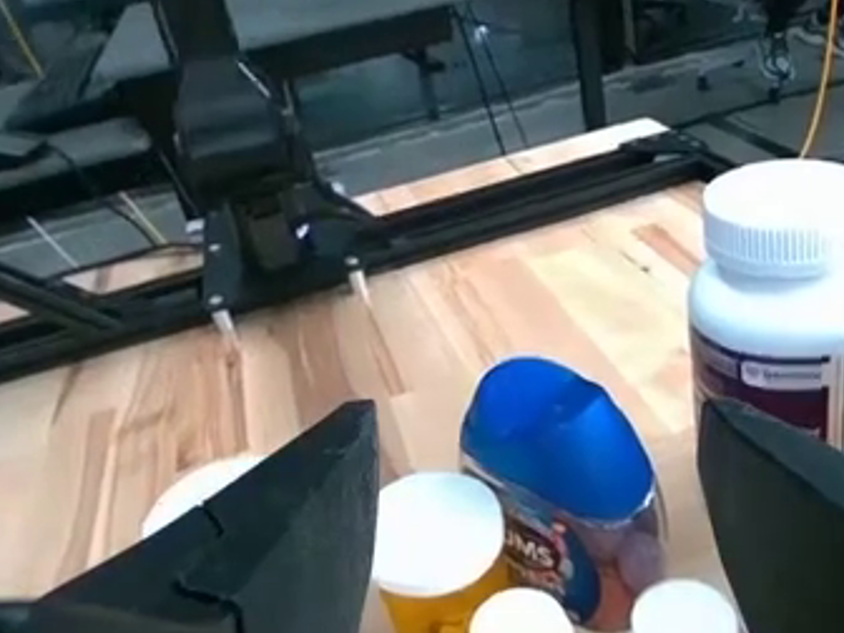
Prompt: If the robot finishes with the white cap seen at (792, 217) and moves on to the blue-capped bottle seen at (551, 445), is its sideways motion in the image to the left or right?
Response: Left

Prompt: If objects were handed over in order from the top of the image to the bottom, which of the blue-capped bottle seen at (551, 445) or the white cap seen at (792, 217) would be handed over first?
Response: The white cap

Prompt: Reading the photo as a north-up map, which of the white cap seen at (792, 217) or the blue-capped bottle seen at (551, 445) would you reach first when walking in from its northern edge?
Response: The white cap

Prompt: Poking the white bottle seen at (792, 300) so it drifts away from the blue-capped bottle seen at (551, 445): right or left side, as the camera sees it?
Response: Left

Prompt: To retreat from the white cap seen at (792, 217), should a gripper at the image's centre head right or left in the picture?
Response: Left

